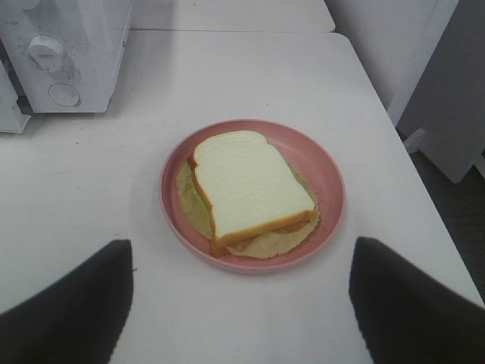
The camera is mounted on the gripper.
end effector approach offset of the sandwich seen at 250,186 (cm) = 25.7
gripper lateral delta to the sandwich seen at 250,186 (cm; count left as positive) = -1.4
